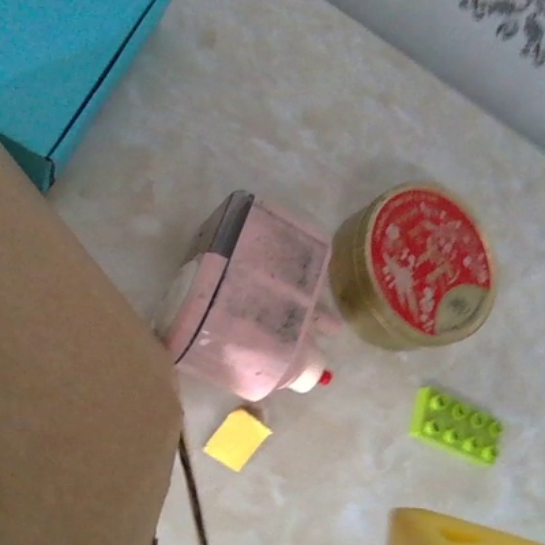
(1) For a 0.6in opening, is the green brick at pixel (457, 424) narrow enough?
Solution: No
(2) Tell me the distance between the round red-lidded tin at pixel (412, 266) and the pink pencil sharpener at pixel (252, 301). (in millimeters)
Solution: 114mm
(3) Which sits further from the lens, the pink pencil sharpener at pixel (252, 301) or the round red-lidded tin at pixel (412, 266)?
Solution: The round red-lidded tin
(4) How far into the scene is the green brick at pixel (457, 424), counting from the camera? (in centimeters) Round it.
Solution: 34cm
